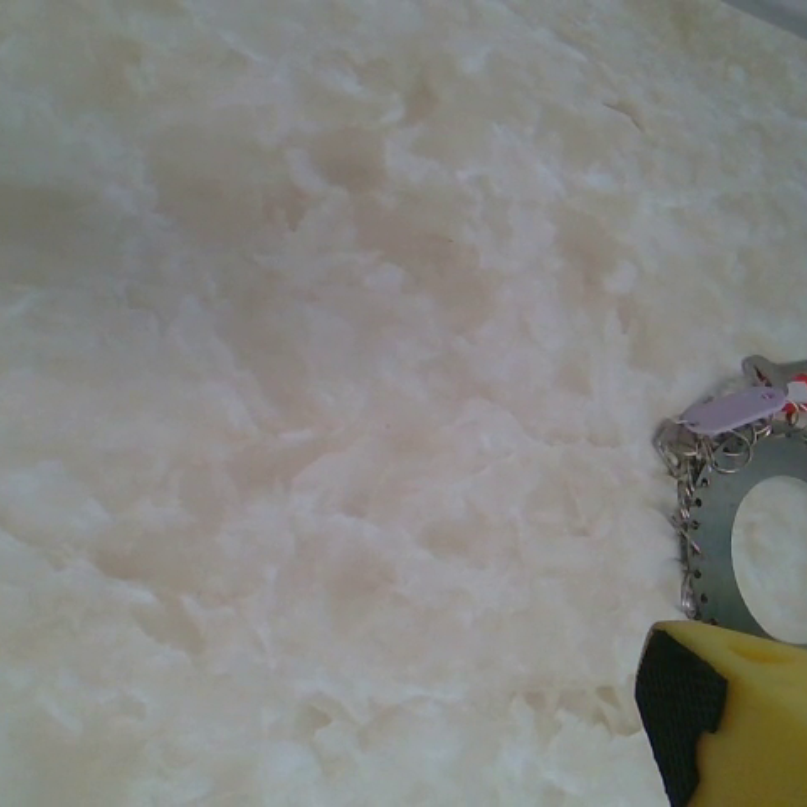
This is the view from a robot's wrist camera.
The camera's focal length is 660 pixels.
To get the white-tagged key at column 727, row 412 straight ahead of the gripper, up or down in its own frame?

Down.

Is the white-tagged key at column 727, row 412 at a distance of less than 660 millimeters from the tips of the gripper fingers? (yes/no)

Yes.

